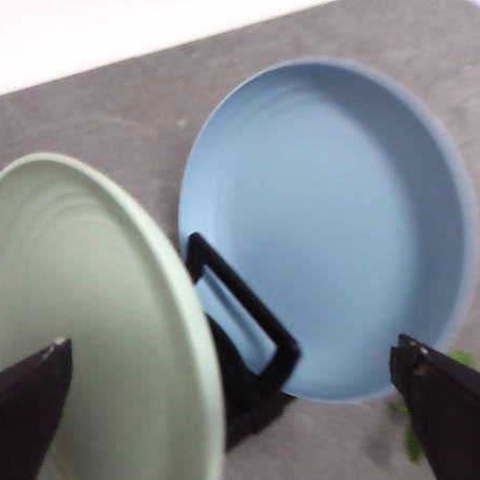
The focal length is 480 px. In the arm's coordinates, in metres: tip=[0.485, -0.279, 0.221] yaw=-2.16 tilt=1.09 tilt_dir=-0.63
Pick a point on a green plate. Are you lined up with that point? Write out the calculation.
Green plate: at (89, 352)
Spot straight below the gripper: (225, 417)
Offset right in the picture: about -0.062 m
Offset up in the picture: about 0.051 m
Picture right, in the arm's axes = (cos(yaw), sin(yaw)) = (cos(-2.16), sin(-2.16)) = (-0.556, -0.831)
Picture up, in the arm's axes = (-sin(yaw), cos(yaw)) = (0.831, -0.556)
Move = offset right * picture right + offset up * picture up = -0.062 * (-0.556, -0.831) + 0.051 * (0.831, -0.556) = (0.077, 0.023) m
Target = tip + move = (0.485, -0.279) + (0.077, 0.023) = (0.562, -0.256) m
Distance to move = sqrt(0.077^2 + 0.023^2) = 0.080 m
Lined up (within 0.02 m)? 0.080 >= 0.02, so no
